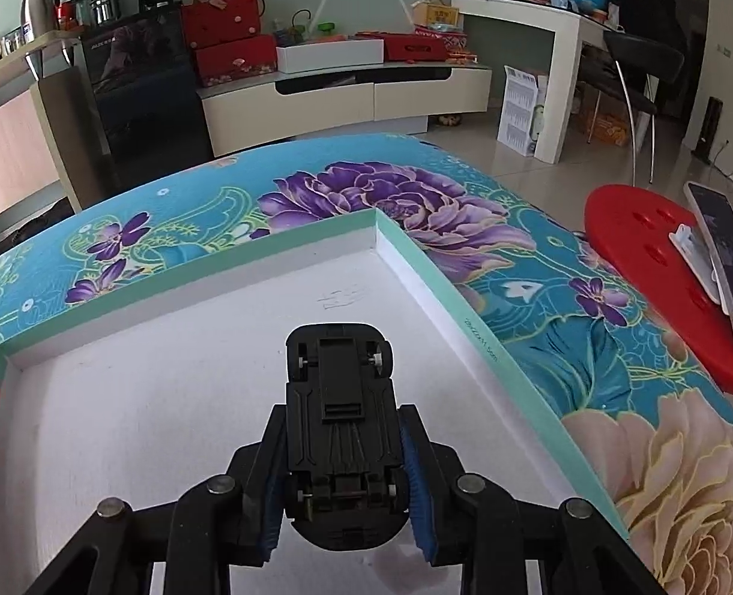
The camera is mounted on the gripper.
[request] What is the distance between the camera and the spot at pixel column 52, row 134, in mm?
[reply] 587
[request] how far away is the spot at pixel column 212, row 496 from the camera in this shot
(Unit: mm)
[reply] 67
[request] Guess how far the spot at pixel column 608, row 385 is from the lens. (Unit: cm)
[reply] 16.6
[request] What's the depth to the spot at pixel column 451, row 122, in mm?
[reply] 1648
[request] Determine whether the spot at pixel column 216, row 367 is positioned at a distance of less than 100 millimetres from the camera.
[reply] no
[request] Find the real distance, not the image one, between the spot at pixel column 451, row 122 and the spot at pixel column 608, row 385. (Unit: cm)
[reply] 176.9
